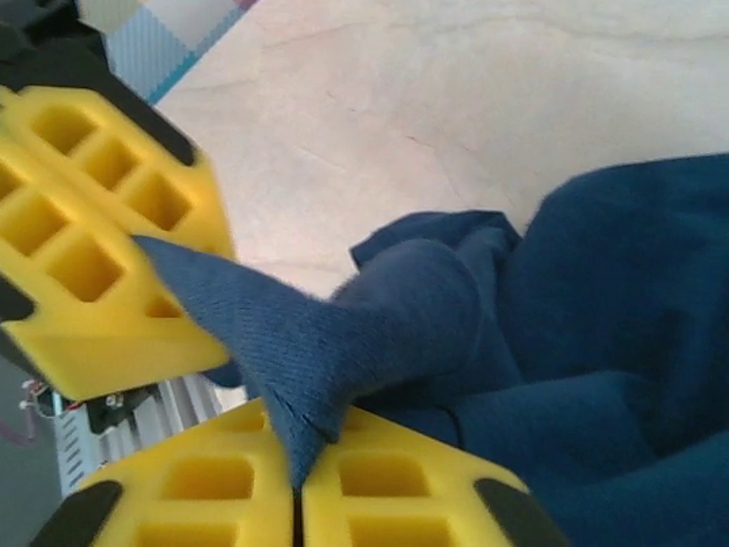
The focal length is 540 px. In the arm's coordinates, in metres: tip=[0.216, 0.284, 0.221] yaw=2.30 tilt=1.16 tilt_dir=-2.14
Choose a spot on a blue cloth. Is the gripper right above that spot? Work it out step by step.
Blue cloth: at (561, 353)
Going straight down, the gripper lands at: (547, 532)
Error right in the picture ≈ 0.030 m
Error up in the picture ≈ 0.065 m
Picture right, in the arm's axes = (cos(yaw), sin(yaw)) = (cos(2.30), sin(2.30)) = (-0.666, 0.746)
Picture up, in the arm's axes = (-sin(yaw), cos(yaw)) = (-0.746, -0.666)
Move = error right × picture right + error up × picture up = 0.030 × (-0.666, 0.746) + 0.065 × (-0.746, -0.666) = (-0.068, -0.021) m
New position = tip + move = (0.216, 0.284) + (-0.068, -0.021) = (0.148, 0.263) m
Length of the move = √((-0.068)² + (-0.021)²) = 0.071 m
Lined up (within 0.02 m)? 0.071 ≥ 0.02, so no
